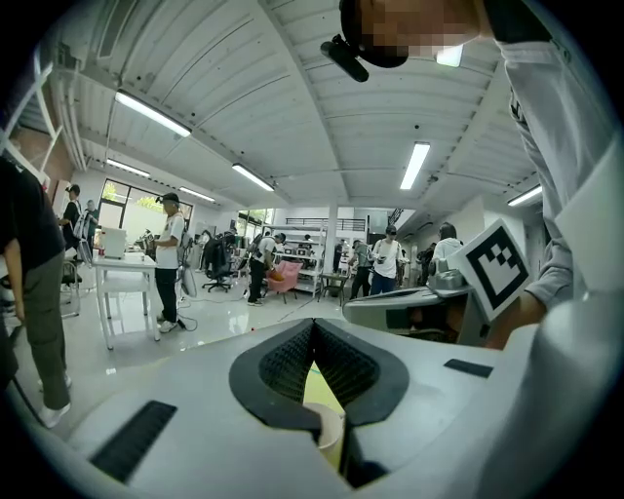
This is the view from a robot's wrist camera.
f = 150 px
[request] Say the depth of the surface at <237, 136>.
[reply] 211.4 cm
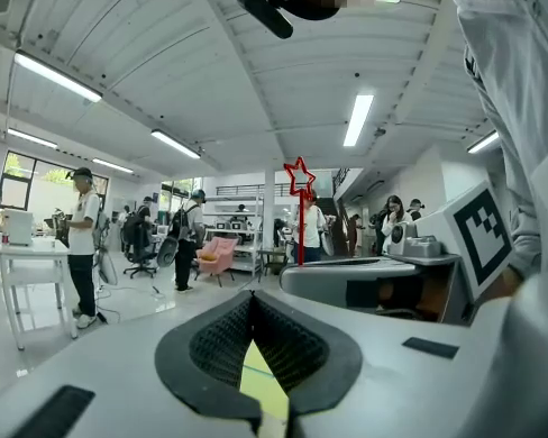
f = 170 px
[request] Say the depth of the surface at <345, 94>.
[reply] 206.5 cm
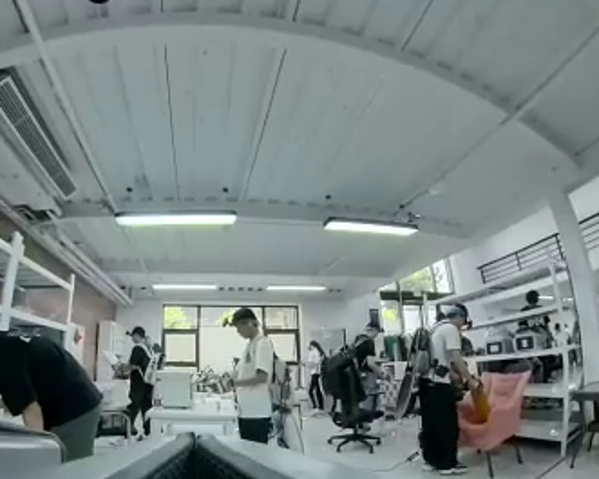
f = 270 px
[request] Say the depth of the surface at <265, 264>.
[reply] 508.2 cm
